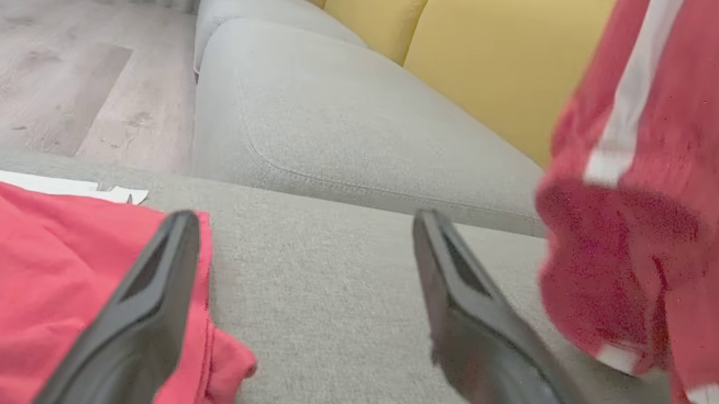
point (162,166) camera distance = 125.8cm
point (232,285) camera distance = 30.2cm
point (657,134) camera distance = 22.8cm
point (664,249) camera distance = 25.7cm
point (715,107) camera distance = 21.5cm
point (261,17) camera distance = 159.1cm
